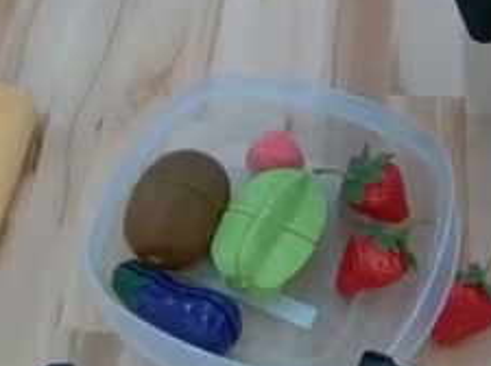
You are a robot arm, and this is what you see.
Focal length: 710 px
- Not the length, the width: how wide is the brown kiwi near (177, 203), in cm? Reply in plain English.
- For the brown kiwi near (177, 203), the width is 4.7 cm.
